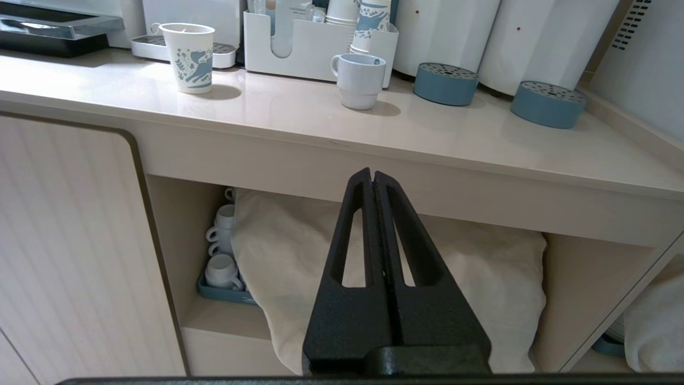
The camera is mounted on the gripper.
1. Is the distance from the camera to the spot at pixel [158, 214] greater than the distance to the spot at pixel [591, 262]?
No
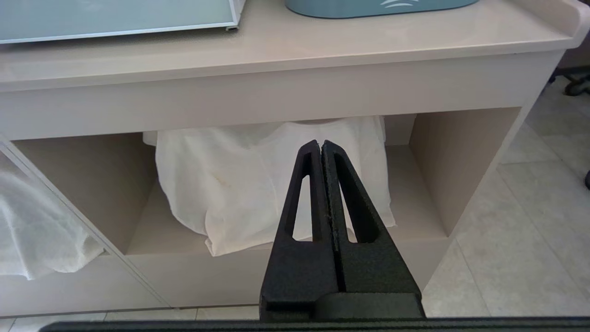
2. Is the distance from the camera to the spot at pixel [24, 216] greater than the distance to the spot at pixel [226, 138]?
Yes
